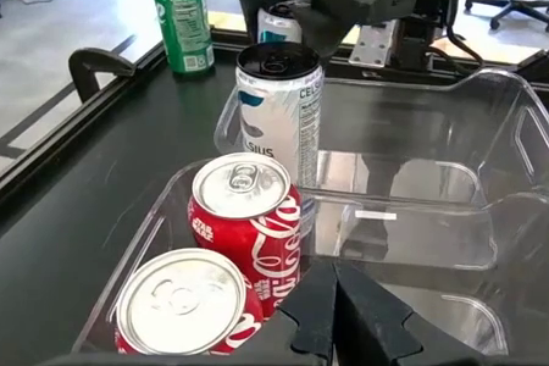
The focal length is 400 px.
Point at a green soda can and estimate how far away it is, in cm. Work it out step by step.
Location: (186, 51)
Opposite edges: (163, 32), (207, 26)
Apparent span = √((207 − 163)² + (32 − 26)²) = 44 px
Physical span ≈ 6.0 cm
Distance = focal length × physical span ÷ apparent span = 400 × 6.0 ÷ 44 = 54.5 cm
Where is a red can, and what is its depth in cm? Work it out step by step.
Location: (188, 304)
Opposite edges: (117, 301), (259, 301)
Apparent span = 259 − 117 = 142 px
Physical span ≈ 6.0 cm
Distance = focal length × physical span ÷ apparent span = 400 × 6.0 ÷ 142 = 16.9 cm
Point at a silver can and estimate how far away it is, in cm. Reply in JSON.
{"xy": [277, 25], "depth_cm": 29.2}
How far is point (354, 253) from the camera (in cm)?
34.6
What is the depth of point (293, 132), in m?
0.26
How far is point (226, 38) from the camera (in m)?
0.63
